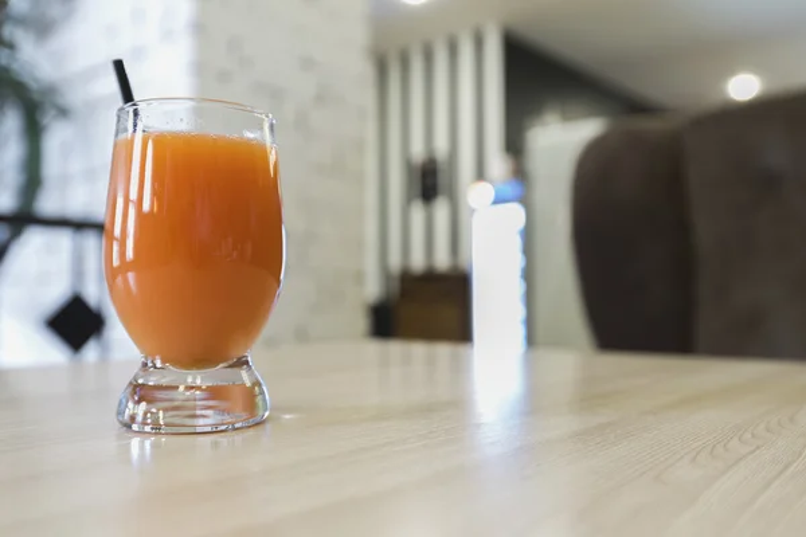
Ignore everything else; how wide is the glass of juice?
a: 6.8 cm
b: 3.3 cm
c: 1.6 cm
a

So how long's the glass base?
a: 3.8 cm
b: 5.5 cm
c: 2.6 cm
b

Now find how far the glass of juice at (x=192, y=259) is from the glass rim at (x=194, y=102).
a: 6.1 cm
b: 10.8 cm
a

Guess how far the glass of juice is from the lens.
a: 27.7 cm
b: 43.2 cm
b

